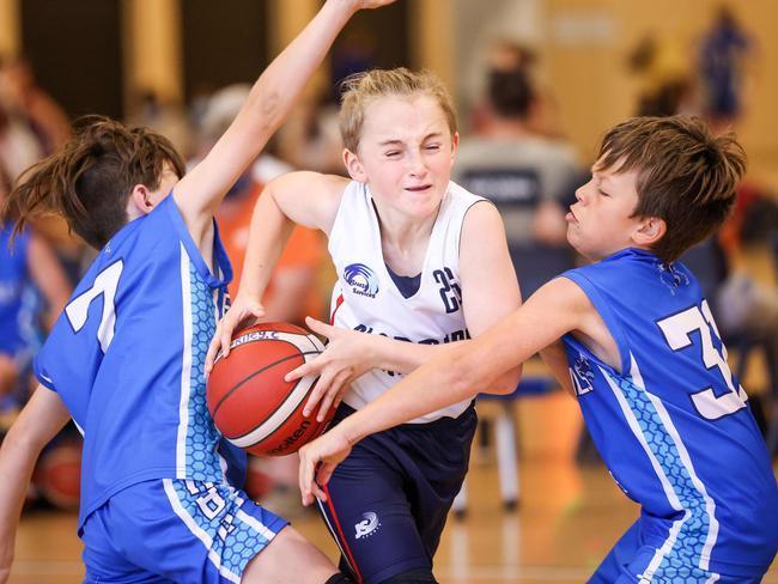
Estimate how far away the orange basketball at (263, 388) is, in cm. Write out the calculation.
Opposite edges: (268, 322), (268, 456)
Actual span ≈ 30.0 cm
Span in the image = 456 - 322 = 134 px
Focal length ≈ 2510 px
Distance from the camera = focal length * actual span / span in the image = 2510 * 30.0 / 134 = 561.9 cm
